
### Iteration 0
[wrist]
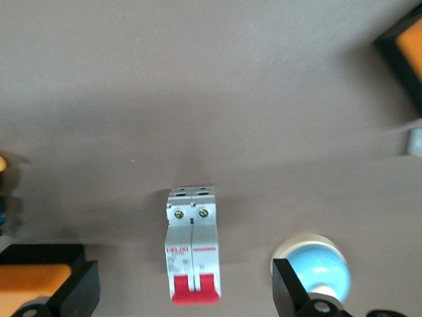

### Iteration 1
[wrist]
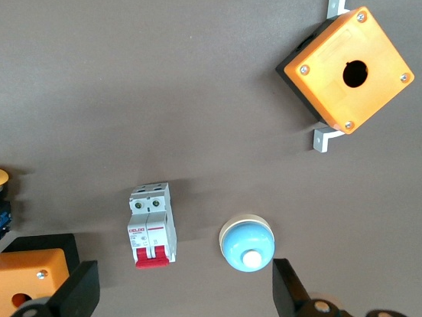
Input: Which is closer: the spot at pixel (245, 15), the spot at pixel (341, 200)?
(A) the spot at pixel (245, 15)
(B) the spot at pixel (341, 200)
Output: A
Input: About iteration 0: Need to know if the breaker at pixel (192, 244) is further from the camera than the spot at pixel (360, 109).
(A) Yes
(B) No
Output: B
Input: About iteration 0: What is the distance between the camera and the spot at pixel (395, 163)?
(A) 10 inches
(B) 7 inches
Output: A
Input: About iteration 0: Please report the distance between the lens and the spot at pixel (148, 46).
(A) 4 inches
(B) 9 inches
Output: B
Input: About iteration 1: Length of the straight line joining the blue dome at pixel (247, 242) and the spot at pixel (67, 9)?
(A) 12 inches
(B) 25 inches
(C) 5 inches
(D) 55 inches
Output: A
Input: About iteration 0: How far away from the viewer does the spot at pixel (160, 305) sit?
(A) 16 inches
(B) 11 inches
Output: B
